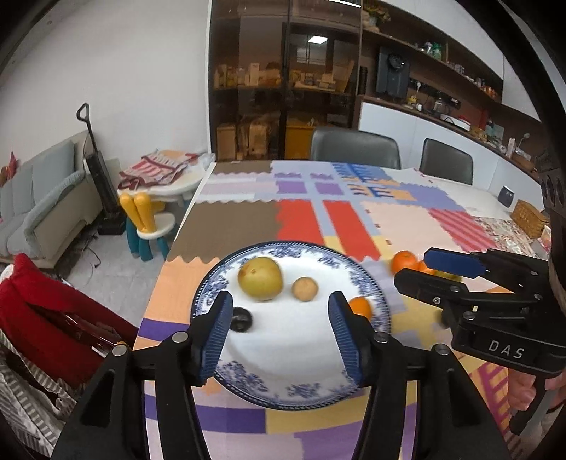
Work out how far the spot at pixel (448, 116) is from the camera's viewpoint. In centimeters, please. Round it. About 97 cm
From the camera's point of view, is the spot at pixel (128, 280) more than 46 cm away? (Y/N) Y
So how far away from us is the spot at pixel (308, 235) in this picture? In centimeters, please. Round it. About 34 cm
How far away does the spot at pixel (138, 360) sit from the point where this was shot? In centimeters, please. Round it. About 6 cm
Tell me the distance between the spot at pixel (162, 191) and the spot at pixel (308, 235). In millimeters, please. About 973 mm
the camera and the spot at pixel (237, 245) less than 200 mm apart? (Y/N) N
